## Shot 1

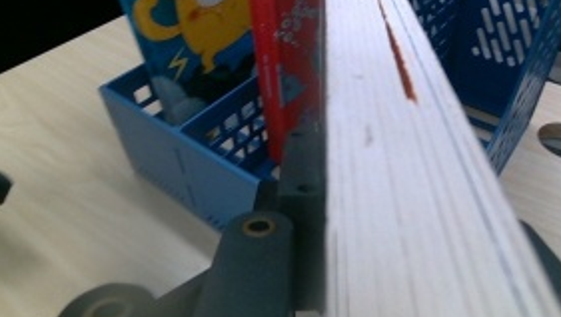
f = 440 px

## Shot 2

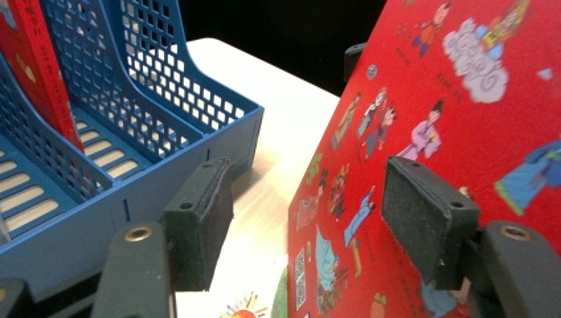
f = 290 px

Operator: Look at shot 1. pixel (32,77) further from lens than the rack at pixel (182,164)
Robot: Yes.
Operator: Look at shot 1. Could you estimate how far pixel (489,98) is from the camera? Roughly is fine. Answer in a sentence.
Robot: The scene depth at pixel (489,98) is 16 inches.
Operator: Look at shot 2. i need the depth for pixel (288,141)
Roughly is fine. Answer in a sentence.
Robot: The distance from the camera to pixel (288,141) is 17 inches.
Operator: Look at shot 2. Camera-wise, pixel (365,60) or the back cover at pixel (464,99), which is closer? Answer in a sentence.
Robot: Out of pixel (365,60) and the back cover at pixel (464,99), closest to the camera is the back cover at pixel (464,99).
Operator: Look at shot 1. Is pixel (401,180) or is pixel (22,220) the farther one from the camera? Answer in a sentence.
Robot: For pixel (401,180) versus pixel (22,220), the deeper object is pixel (22,220).
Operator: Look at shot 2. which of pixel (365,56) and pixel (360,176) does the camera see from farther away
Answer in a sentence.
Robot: When pixel (365,56) and pixel (360,176) are compared by camera distance, the farther is pixel (365,56).
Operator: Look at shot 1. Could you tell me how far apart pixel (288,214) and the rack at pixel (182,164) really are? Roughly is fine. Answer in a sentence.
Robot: The distance from pixel (288,214) to the rack at pixel (182,164) is 9 inches.
